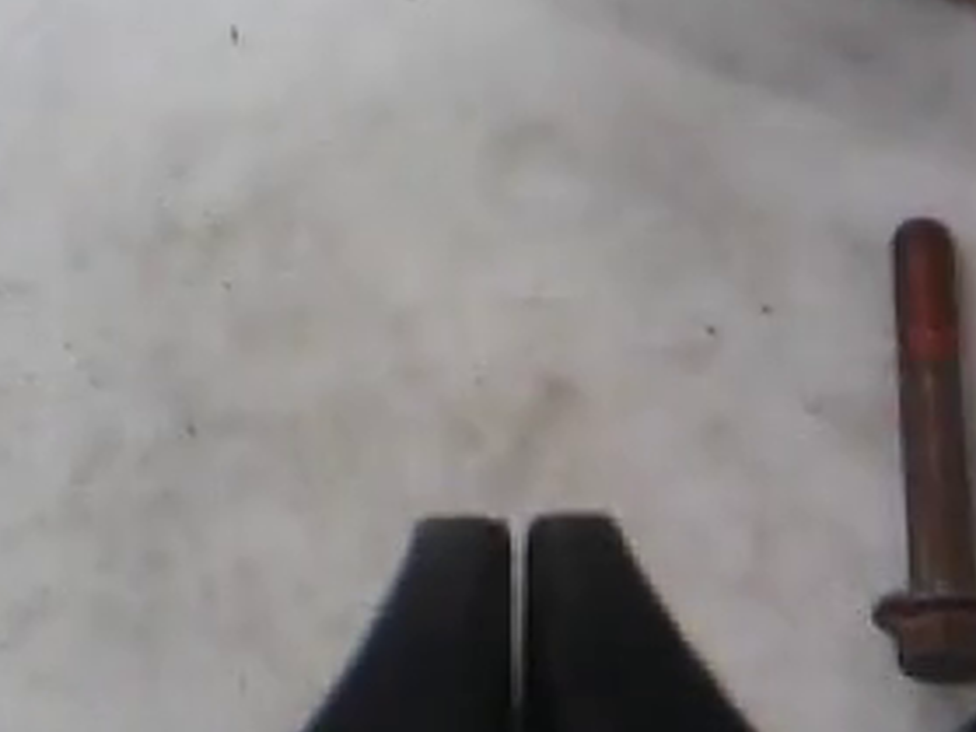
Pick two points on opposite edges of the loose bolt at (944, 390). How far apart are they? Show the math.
Actual size ≈ 7.2 cm
Endpoints: (944, 229), (944, 681)
Apparent size = 681 − 229 = 452 px
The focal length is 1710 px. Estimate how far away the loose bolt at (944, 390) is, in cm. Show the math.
Depth = focal length × actual size ÷ apparent size = 1710 × 7.2 ÷ 452 = 27.2 cm
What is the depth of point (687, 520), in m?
0.279
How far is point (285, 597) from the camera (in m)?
0.301
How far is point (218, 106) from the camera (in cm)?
36.2
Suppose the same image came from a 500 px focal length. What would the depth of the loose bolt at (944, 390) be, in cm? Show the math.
Depth = focal length × actual size ÷ apparent size = 500 × 7.2 ÷ 452 = 8.0 cm
